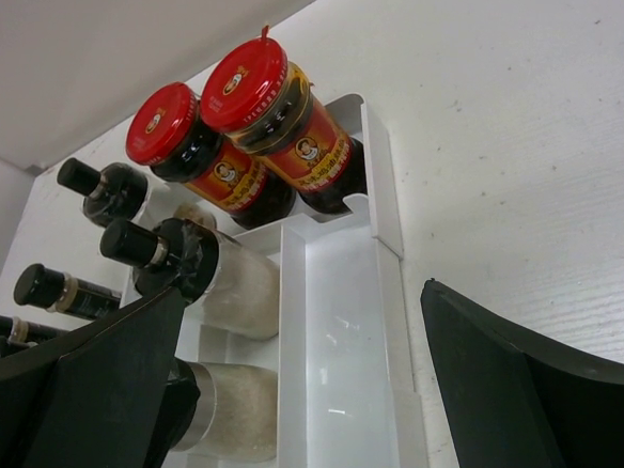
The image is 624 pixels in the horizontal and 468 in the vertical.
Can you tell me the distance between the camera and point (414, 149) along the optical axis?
0.335 m

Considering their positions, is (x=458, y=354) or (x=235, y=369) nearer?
(x=458, y=354)

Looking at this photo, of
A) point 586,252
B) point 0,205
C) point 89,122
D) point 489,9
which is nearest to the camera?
point 586,252

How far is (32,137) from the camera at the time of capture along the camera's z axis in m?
0.765

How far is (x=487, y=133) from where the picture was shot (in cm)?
30.4

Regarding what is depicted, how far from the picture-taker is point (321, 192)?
0.316 meters

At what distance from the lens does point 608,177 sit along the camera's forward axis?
247 millimetres

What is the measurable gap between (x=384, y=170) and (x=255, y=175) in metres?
0.102

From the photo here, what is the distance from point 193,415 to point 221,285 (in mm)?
84

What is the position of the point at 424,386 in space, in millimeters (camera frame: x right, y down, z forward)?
(69, 94, 256)

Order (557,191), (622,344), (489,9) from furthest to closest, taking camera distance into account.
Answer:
(489,9)
(557,191)
(622,344)

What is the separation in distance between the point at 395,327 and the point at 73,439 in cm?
20.4

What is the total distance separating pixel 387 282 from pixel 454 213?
2.89 inches

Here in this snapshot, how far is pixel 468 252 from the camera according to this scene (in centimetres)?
27.6

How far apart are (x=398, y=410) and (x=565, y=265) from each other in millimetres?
128

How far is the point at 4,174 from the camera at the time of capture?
2.710 feet

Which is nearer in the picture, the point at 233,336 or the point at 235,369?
the point at 235,369

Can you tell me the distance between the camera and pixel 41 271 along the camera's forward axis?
387 mm

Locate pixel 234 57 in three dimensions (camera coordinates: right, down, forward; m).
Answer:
(-0.049, -0.112, 0.267)

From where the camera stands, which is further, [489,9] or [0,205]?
[0,205]

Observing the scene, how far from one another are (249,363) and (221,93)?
0.204 m

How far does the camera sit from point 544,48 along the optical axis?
306 millimetres

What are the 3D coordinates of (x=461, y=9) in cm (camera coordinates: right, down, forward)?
(13.1, -19.8, 36.8)
